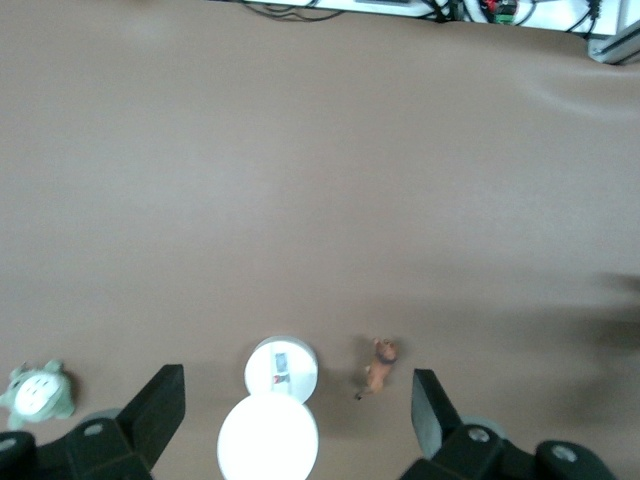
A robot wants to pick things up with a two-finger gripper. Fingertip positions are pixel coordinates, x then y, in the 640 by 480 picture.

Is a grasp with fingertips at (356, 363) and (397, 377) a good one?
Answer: Yes

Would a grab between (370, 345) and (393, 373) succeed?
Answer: Yes

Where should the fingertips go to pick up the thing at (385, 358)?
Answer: [[365, 361], [394, 369]]

